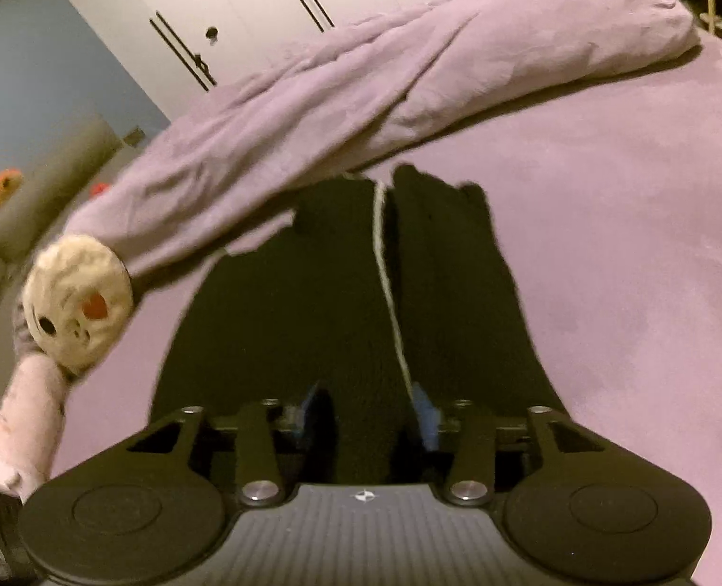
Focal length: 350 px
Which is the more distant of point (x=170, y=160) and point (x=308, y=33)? point (x=308, y=33)
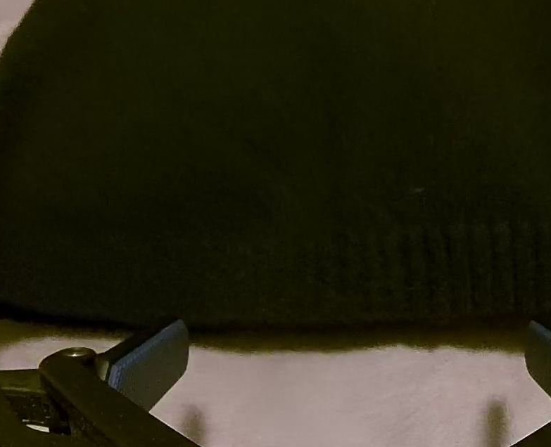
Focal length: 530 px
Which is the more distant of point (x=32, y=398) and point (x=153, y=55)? point (x=153, y=55)
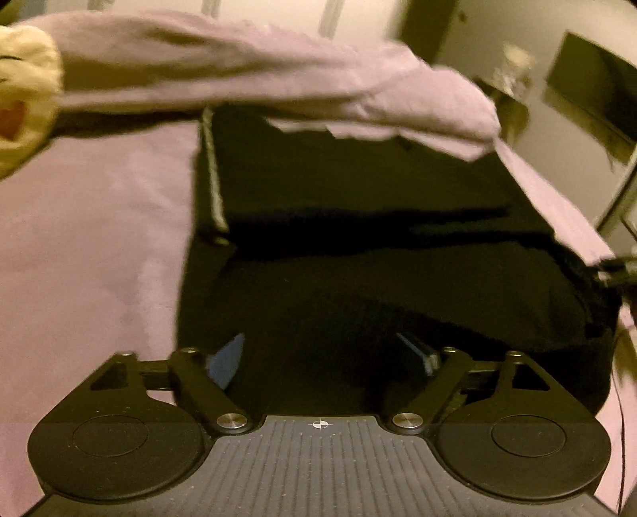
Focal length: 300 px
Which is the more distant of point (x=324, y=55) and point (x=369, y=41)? point (x=369, y=41)
